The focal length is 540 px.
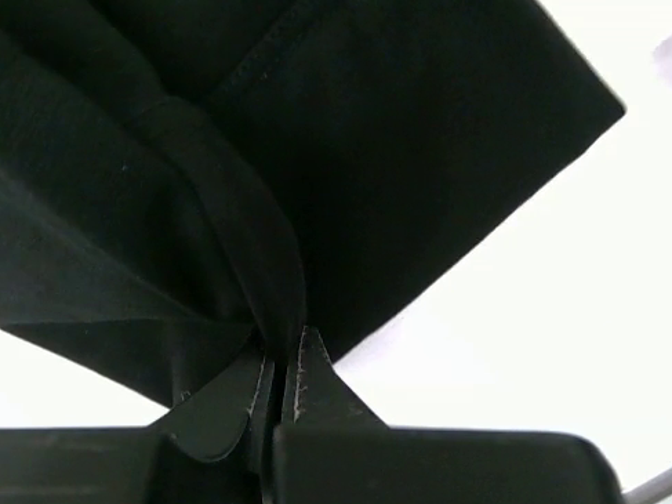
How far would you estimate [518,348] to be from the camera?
0.23 m

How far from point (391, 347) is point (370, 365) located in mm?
12

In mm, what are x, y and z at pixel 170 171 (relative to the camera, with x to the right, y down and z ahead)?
(-49, -24, 160)

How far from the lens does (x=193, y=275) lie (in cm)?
16.9

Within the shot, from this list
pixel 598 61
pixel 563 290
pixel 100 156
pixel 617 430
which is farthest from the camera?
pixel 617 430

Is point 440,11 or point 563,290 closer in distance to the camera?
point 440,11

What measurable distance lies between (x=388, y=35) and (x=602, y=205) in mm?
104

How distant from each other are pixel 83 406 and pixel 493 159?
0.18m

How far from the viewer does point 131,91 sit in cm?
15.9

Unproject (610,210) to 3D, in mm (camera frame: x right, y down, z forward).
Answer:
(102, -15, 207)

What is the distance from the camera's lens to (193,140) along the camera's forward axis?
162mm

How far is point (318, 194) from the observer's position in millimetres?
183

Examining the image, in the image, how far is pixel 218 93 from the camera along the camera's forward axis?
16.5cm

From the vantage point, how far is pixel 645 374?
247 mm

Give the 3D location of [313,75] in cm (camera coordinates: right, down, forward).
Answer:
(-0.7, -5.4, 16.7)

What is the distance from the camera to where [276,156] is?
0.579 feet

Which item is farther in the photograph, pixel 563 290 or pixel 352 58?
pixel 563 290

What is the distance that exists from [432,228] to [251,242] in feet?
0.23

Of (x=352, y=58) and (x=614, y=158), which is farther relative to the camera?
(x=614, y=158)

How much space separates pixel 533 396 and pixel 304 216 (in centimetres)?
13.7

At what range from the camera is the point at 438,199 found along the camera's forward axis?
0.621 ft

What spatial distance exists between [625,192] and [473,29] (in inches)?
3.43

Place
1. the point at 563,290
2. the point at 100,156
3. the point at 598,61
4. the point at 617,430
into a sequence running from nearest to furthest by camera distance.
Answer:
the point at 100,156
the point at 598,61
the point at 563,290
the point at 617,430
